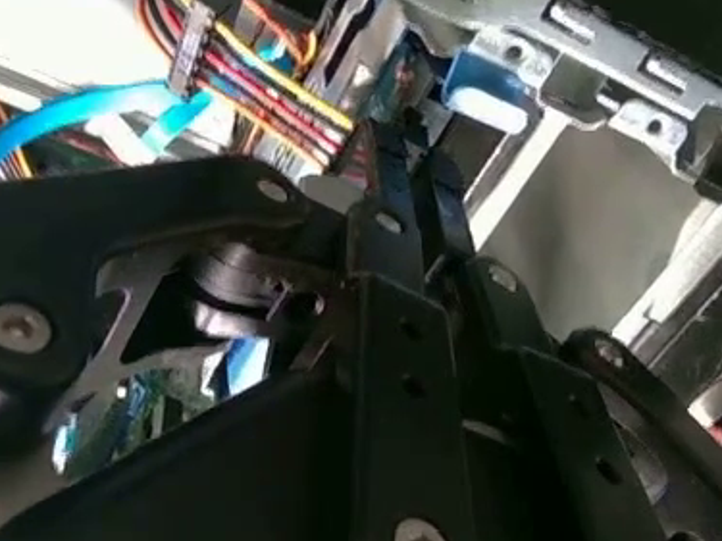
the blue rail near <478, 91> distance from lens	143 mm.
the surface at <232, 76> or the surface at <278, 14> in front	The surface at <278, 14>.
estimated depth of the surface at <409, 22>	154 mm.
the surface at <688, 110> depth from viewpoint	145 mm.
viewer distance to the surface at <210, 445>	74 mm.
